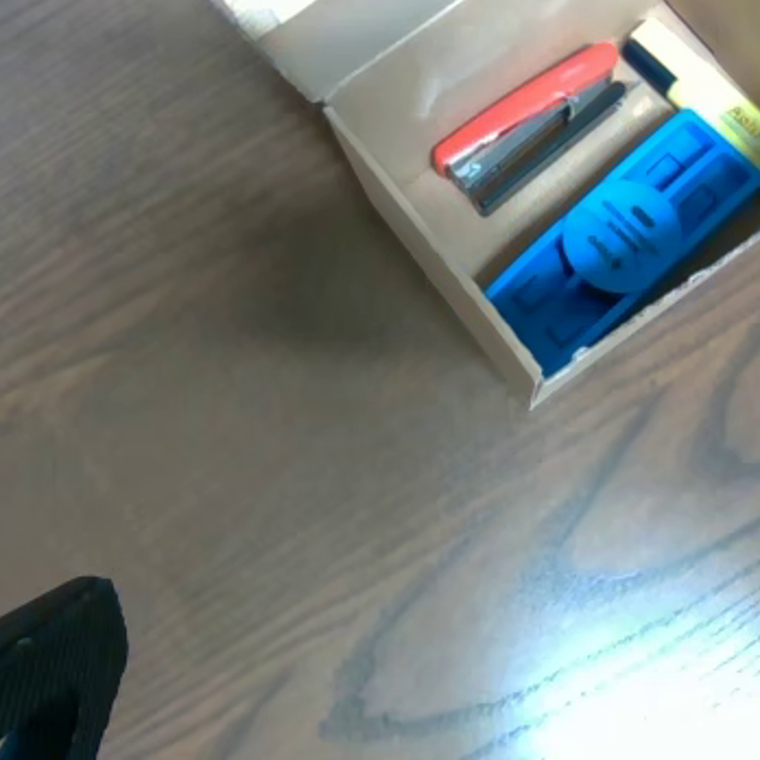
Prompt: Which half of the picture would contain the blue magnetic whiteboard duster, left or right, after a flip that keeps the top and bottom edges where they are?
Response: left

Prompt: Does the blue magnetic whiteboard duster fall inside the right half of the frame?
Response: yes

